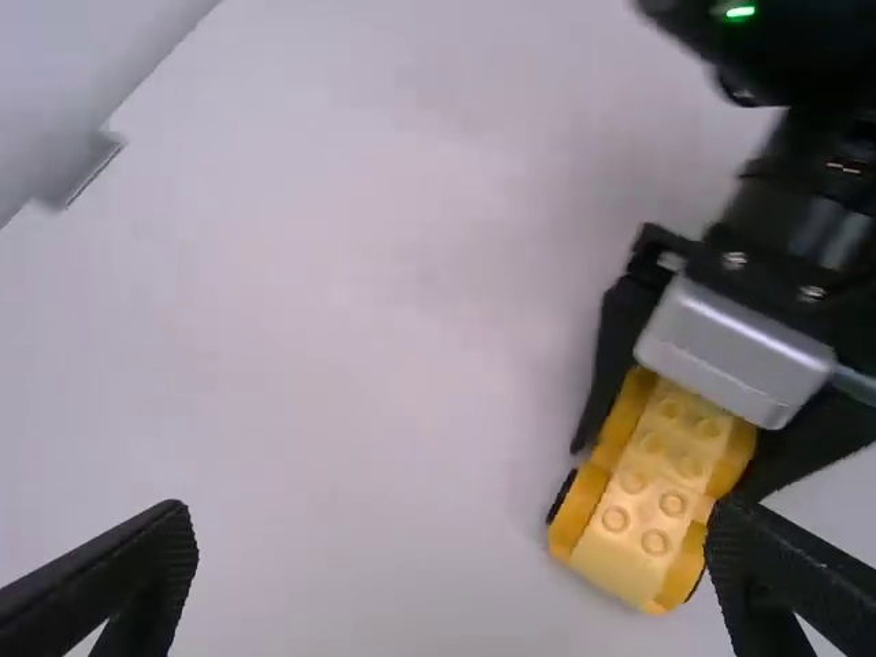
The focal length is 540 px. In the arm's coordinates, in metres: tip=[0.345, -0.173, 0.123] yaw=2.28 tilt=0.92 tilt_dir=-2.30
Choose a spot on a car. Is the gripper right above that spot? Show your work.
Car: at (656, 500)
Spot straight below the gripper: (512, 566)
Offset right in the picture ≈ 0.058 m
Offset up in the picture ≈ 0.021 m
Picture right, in the arm's axes = (cos(yaw), sin(yaw)) = (cos(2.28), sin(2.28)) = (-0.651, 0.759)
Picture up, in the arm's axes = (-sin(yaw), cos(yaw)) = (-0.759, -0.651)
Move = offset right · picture right + offset up · picture up = 0.058 · (-0.651, 0.759) + 0.021 · (-0.759, -0.651) = (-0.054, 0.030) m
New position = tip + move = (0.345, -0.173) + (-0.054, 0.030) = (0.291, -0.143) m
Distance to move = √((-0.054)² + 0.030²) = 0.062 m
Lined up (within 0.02 m)? 0.062 ≥ 0.02, so no
